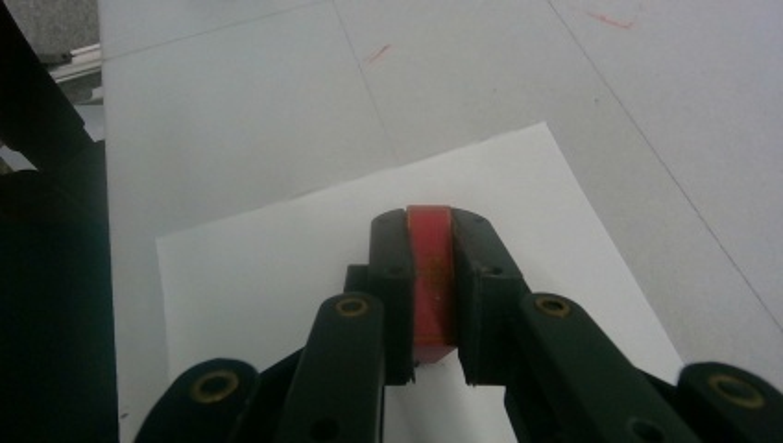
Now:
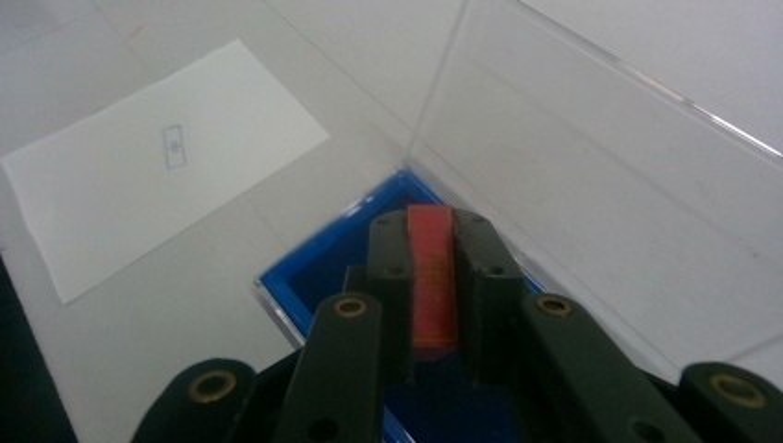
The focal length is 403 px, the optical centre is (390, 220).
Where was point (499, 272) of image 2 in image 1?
on the gripper
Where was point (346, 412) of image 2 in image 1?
on the gripper
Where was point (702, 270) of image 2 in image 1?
out of view
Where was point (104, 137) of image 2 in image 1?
[304, 247]
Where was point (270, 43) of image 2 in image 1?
[593, 146]
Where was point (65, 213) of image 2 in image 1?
hidden
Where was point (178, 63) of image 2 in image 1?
[436, 136]
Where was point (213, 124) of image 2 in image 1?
hidden
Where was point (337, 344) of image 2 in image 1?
on the gripper
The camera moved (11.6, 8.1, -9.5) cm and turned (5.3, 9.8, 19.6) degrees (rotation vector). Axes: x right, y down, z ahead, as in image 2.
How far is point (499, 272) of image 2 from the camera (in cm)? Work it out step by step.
Match in image 1: it moves with the camera, so can't triangulate
Estimated depth ≈ 7.8 cm
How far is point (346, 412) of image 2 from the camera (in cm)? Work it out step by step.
Match in image 1: it moves with the camera, so can't triangulate
Estimated depth ≈ 4.9 cm
